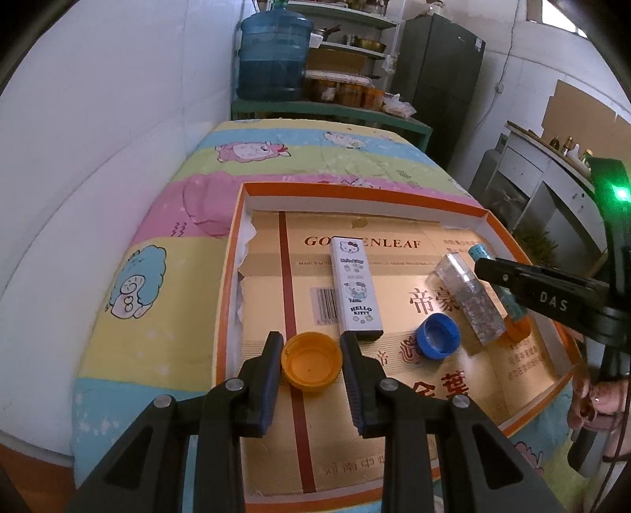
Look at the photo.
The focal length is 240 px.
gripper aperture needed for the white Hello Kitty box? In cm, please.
2.6 centimeters
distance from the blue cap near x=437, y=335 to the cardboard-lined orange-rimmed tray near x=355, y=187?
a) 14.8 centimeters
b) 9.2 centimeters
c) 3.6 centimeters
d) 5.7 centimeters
a) 14.8 centimeters
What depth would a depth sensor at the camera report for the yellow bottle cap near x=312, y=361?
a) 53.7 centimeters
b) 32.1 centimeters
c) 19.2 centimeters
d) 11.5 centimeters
d) 11.5 centimeters
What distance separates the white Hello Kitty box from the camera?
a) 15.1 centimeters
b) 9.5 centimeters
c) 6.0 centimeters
a) 15.1 centimeters
